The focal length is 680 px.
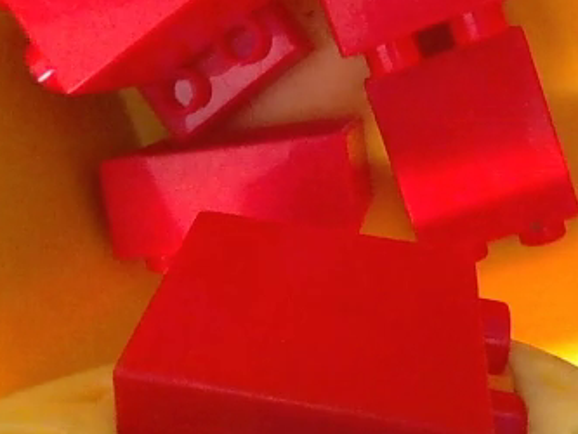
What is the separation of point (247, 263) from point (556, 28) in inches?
3.37

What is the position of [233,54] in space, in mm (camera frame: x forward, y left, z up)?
(129, 11, 31)

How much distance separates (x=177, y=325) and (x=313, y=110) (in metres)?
0.084

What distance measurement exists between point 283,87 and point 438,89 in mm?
41

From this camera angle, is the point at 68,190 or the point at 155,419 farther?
the point at 68,190

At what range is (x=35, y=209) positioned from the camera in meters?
0.121

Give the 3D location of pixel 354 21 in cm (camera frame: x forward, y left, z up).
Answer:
(11.4, -1.1, 3.3)

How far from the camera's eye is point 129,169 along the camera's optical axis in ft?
0.428

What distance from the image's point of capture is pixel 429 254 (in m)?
0.082

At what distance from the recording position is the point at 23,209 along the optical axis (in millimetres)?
118

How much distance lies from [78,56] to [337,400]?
66mm

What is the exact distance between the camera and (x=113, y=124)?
0.487ft

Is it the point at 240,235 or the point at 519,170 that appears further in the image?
the point at 519,170

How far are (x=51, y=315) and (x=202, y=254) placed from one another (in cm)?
4.9

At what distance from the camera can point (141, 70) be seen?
0.377 ft

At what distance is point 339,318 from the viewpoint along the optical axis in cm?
7.3

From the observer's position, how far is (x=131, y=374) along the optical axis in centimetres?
6.6

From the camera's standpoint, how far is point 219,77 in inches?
5.18

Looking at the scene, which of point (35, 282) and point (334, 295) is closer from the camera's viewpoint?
point (334, 295)

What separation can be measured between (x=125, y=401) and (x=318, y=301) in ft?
0.073

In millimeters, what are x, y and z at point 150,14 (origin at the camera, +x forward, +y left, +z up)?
(98, 20, 30)

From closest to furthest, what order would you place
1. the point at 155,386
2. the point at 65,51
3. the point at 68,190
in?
the point at 155,386
the point at 65,51
the point at 68,190

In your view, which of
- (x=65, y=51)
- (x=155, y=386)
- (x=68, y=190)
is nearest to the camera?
(x=155, y=386)
